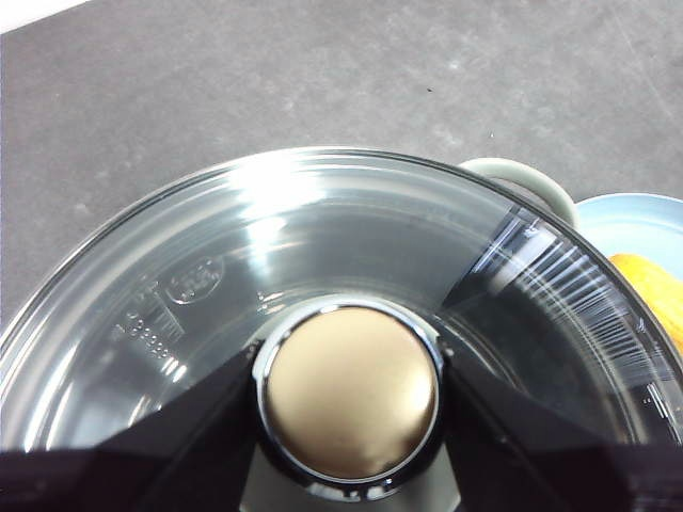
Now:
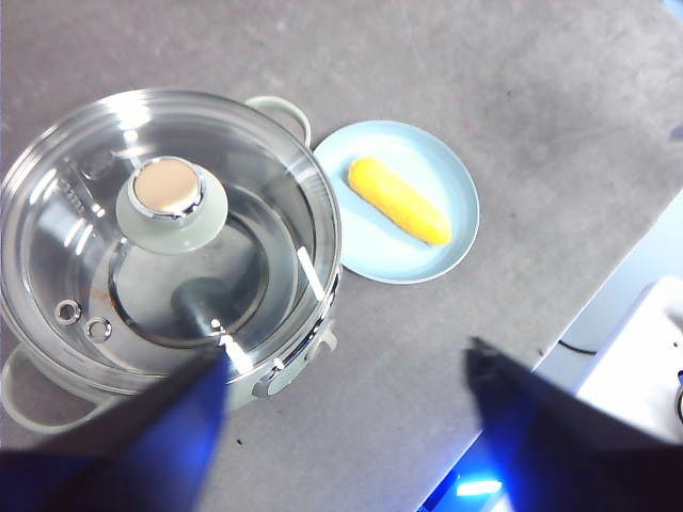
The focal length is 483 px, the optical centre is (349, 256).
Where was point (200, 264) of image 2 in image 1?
hidden
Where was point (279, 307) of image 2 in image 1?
out of view
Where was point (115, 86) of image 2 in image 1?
[233, 153]
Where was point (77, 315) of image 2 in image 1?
out of view
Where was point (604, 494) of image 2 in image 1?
on the gripper
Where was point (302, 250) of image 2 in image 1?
hidden
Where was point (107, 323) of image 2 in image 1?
out of view
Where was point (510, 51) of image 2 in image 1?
out of view
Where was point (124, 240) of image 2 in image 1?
hidden
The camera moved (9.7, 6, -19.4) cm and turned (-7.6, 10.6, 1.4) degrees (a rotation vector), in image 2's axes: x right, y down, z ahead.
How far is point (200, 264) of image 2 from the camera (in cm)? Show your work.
Same point in image 1: hidden, so can't triangulate
Depth ≈ 44.9 cm
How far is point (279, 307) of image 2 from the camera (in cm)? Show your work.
Same point in image 1: out of view, so can't triangulate
Depth ≈ 43.7 cm
